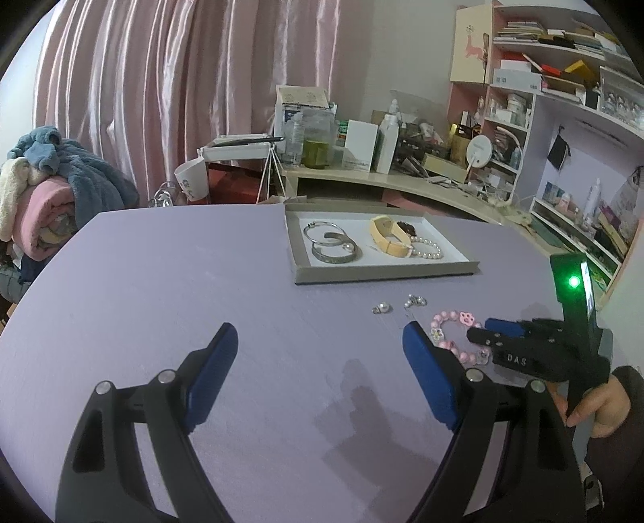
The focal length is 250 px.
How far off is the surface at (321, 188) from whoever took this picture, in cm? 83.8 cm
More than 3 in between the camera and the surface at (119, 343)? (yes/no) yes
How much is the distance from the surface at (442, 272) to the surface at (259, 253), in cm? 26.6 cm
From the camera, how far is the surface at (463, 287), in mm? 325 mm
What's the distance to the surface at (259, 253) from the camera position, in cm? 33.9 cm
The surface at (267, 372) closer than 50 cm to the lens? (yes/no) yes
